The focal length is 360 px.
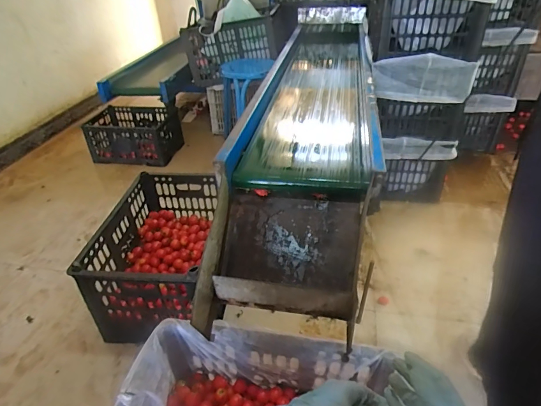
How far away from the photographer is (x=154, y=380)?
0.68 m

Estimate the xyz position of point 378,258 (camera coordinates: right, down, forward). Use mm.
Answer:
(376, 194, 1266)

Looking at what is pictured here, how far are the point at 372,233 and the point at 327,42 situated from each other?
1.25m

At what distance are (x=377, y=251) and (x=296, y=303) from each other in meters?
0.71

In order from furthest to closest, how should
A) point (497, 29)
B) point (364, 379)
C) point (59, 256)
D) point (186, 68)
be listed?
point (186, 68)
point (497, 29)
point (59, 256)
point (364, 379)

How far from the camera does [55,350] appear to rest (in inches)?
39.54

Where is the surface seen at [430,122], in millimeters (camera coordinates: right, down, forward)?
(578, -291, 1311)

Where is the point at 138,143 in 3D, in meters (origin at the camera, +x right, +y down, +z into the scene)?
(-0.673, -0.305, 1.856)

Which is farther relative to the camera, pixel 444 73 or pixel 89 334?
pixel 444 73

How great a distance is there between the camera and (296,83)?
1377 mm

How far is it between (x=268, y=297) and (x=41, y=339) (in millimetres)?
763

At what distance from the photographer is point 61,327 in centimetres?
108.9

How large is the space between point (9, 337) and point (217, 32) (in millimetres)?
1554

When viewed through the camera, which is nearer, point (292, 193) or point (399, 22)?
point (292, 193)

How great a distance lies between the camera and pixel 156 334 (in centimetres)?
71.2

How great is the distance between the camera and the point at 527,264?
455 millimetres

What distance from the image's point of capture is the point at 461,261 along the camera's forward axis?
123.8cm

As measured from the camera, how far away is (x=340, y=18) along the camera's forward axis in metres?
2.02

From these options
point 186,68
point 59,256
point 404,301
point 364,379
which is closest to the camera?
point 364,379

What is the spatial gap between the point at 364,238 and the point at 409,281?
231 mm

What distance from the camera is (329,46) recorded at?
2.07 m

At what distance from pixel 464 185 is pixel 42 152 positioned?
2.21 metres

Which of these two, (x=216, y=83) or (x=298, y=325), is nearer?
(x=298, y=325)
